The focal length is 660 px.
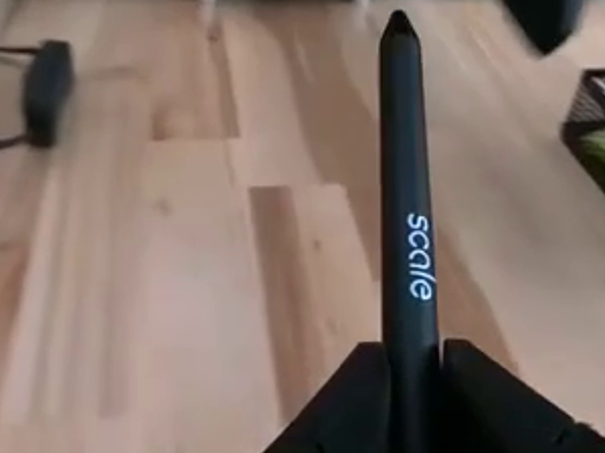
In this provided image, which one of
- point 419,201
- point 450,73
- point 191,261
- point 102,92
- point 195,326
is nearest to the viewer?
point 419,201

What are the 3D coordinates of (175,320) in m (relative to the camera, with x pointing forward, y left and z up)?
(0.242, 0.046, -0.035)

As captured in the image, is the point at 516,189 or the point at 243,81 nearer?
the point at 516,189

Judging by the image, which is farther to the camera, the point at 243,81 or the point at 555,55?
the point at 555,55

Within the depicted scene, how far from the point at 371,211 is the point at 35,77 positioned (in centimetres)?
17.0

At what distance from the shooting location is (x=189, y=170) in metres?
0.310

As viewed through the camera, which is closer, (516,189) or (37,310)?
(37,310)

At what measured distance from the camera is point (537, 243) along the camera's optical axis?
284mm

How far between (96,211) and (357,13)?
252mm

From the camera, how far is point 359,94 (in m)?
0.372

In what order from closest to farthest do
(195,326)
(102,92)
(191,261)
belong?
(195,326) → (191,261) → (102,92)

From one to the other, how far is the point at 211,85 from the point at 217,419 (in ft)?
0.690

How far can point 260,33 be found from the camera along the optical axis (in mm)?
420

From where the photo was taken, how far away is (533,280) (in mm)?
267

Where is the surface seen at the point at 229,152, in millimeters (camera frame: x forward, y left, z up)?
(322, 34, 35)

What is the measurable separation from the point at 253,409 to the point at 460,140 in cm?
19.4

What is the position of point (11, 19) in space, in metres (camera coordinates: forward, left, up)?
(0.411, 0.174, 0.124)

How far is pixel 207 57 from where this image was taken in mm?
392

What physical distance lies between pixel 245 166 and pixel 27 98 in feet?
0.334

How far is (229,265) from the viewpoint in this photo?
265 millimetres

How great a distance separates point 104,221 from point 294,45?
0.615 feet

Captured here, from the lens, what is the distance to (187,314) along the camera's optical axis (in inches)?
9.63

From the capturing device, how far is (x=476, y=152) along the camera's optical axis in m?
0.335
